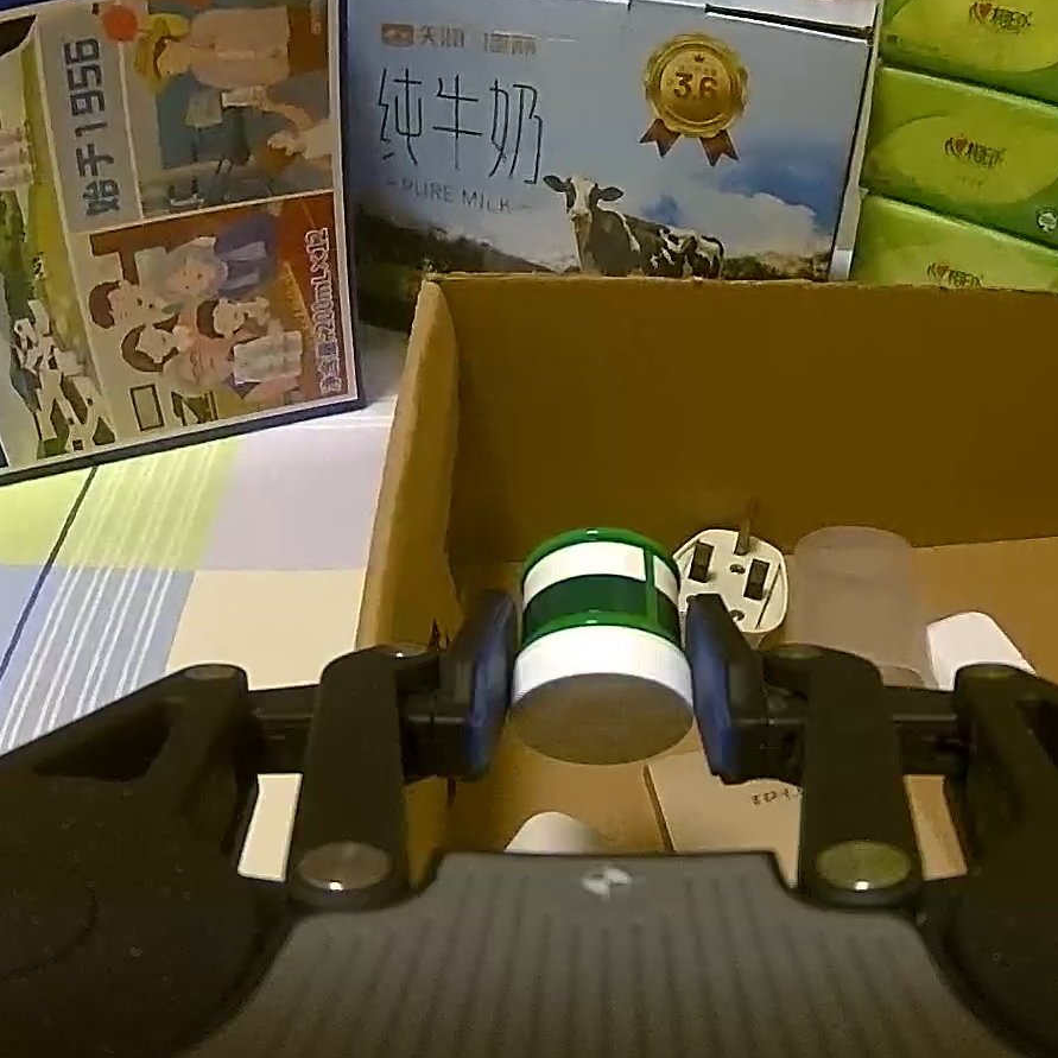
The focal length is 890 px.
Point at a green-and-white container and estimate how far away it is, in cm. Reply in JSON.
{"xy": [603, 680], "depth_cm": 12.5}
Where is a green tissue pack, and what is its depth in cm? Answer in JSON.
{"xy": [999, 160], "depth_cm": 44.5}
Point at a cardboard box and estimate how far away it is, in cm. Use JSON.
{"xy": [1026, 434], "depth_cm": 33.5}
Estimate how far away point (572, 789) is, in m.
0.269
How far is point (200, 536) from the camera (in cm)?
34.9
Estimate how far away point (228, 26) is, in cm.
30.0
